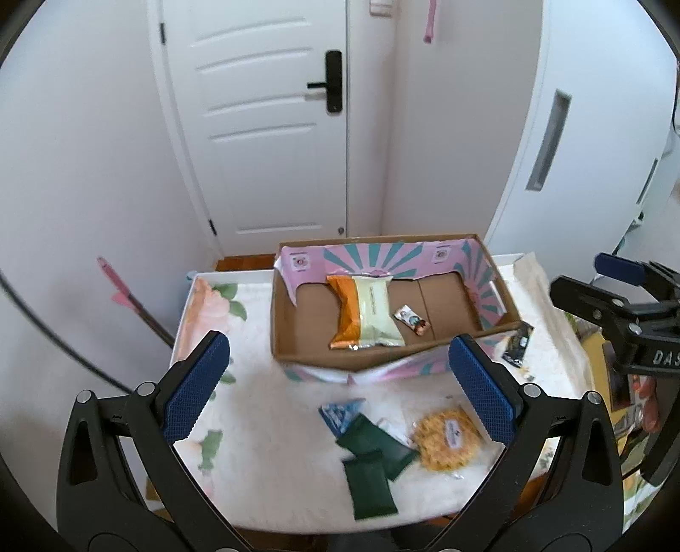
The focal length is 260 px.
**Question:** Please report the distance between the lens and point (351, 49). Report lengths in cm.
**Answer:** 76.9 centimeters

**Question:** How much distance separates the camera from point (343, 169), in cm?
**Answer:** 117.1 centimeters

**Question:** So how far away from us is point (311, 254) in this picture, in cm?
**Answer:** 38.1 centimeters

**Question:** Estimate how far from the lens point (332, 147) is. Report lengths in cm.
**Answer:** 108.5 centimeters

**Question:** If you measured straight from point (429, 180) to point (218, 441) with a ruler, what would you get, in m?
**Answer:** 0.781 meters

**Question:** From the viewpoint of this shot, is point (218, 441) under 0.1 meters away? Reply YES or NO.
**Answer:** NO

